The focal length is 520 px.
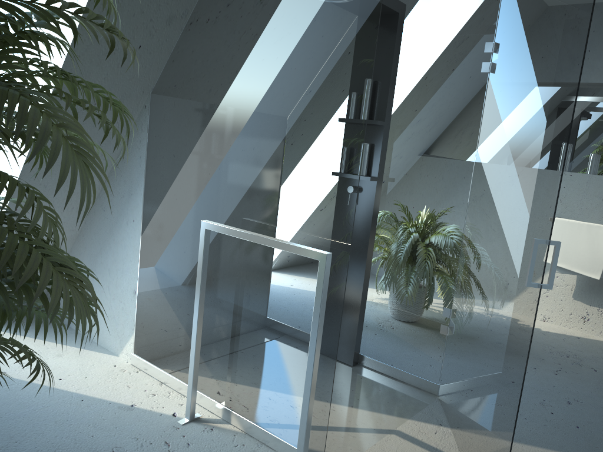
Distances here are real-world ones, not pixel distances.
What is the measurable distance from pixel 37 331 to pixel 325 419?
3.79 feet

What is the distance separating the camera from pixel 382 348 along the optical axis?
2905mm

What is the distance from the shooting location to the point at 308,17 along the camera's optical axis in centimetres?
187

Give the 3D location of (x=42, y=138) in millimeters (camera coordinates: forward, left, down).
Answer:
(873, 434, -147)

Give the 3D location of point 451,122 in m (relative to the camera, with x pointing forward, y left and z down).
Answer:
(2.59, -0.74, -0.52)

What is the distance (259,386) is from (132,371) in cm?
84

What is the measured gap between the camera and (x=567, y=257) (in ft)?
13.0

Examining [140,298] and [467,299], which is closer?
[467,299]

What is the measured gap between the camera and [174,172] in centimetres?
239

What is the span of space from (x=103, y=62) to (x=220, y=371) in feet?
4.60

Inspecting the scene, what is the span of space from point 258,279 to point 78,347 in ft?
4.38

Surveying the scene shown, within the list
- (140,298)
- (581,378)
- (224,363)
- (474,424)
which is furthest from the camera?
(581,378)

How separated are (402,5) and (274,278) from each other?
1615 mm

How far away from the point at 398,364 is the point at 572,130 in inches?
103

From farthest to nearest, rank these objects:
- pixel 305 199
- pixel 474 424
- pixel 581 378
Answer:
pixel 581 378
pixel 474 424
pixel 305 199

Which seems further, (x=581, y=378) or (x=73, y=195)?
(x=581, y=378)

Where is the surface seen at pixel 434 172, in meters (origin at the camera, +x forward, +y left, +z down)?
(2.66, -0.68, -0.27)

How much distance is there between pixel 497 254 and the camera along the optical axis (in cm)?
203

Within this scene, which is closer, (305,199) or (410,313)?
(305,199)

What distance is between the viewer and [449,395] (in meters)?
2.49

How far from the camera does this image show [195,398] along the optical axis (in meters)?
2.21

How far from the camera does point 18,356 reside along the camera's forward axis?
4.06 feet

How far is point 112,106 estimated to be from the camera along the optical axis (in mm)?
1361
